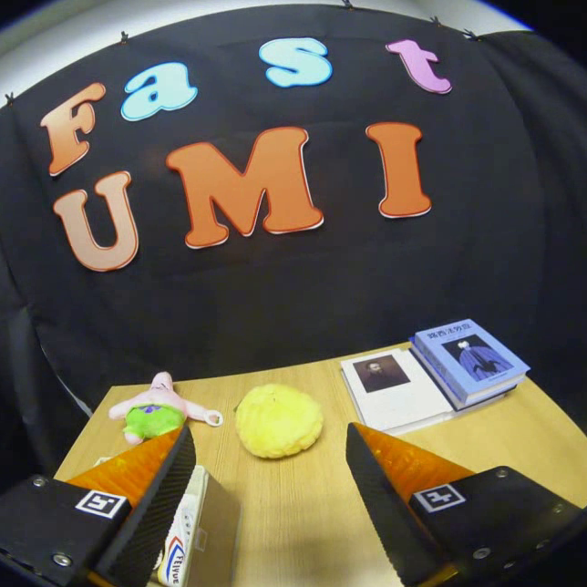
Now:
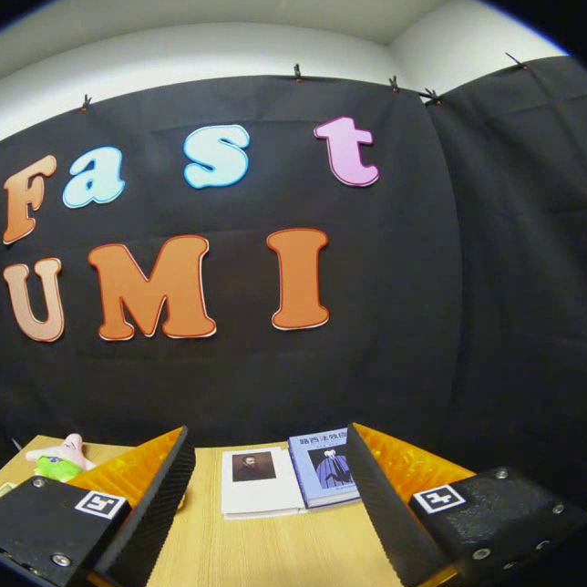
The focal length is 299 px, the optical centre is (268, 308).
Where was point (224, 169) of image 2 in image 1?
[309, 71]
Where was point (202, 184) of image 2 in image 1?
[289, 84]
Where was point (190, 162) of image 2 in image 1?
[270, 66]
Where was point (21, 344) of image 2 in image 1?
[83, 283]
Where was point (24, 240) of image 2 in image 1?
[76, 166]
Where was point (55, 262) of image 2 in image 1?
[122, 175]
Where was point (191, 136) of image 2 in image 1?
[265, 46]
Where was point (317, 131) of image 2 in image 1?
[388, 47]
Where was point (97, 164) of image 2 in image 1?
[159, 78]
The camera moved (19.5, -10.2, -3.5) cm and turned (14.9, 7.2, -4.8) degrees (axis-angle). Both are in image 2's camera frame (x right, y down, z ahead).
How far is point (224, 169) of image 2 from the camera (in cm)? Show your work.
Same point in image 1: (309, 71)
Lens distortion: too large to triangulate
Depth ≈ 72.3 cm
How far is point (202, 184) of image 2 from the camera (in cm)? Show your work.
Same point in image 1: (289, 84)
Lens distortion: too large to triangulate
Depth ≈ 72.6 cm
